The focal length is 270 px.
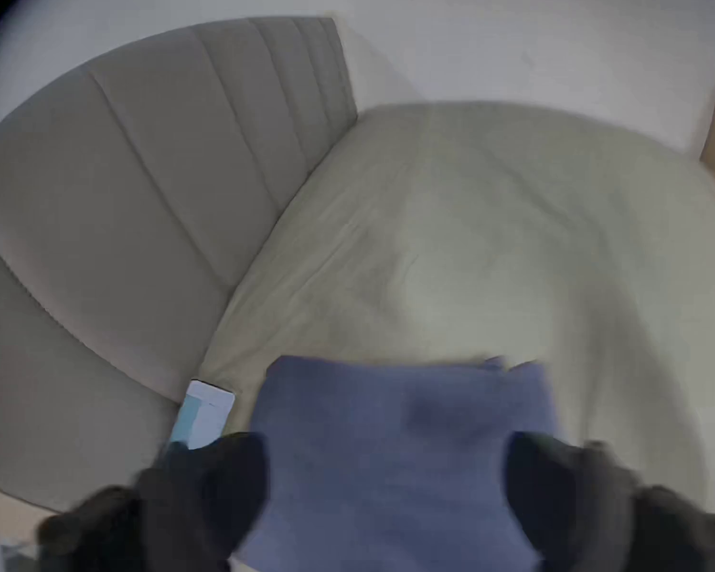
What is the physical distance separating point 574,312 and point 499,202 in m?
0.189

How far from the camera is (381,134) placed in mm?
595

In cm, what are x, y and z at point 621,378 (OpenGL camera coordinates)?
(23.6, -7.7, -15.4)

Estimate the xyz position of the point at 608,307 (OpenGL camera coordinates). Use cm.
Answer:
(25.9, -1.4, -19.9)

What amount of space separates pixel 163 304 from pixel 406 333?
0.254m

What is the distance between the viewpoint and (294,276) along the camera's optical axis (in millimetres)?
326

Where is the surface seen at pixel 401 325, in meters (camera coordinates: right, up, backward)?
(0.041, -0.036, -0.247)

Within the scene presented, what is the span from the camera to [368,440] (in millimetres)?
175

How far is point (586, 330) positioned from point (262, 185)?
45.9 centimetres

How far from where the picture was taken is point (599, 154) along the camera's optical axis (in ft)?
1.323

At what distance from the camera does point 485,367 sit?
0.653 ft

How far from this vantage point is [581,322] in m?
0.200

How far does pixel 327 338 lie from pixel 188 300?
0.173 meters

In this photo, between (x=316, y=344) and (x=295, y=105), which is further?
(x=295, y=105)

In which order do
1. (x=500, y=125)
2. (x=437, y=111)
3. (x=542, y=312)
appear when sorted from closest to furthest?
1. (x=542, y=312)
2. (x=500, y=125)
3. (x=437, y=111)

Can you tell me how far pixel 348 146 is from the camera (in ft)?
1.915

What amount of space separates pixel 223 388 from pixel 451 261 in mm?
277

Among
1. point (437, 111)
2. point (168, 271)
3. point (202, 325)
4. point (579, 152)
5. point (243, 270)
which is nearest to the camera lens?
point (168, 271)

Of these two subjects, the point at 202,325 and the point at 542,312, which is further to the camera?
the point at 202,325

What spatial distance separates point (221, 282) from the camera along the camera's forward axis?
0.331 meters

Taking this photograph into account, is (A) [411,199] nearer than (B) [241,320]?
No

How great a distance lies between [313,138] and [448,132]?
294 mm

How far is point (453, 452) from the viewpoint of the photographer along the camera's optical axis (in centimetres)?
15.9
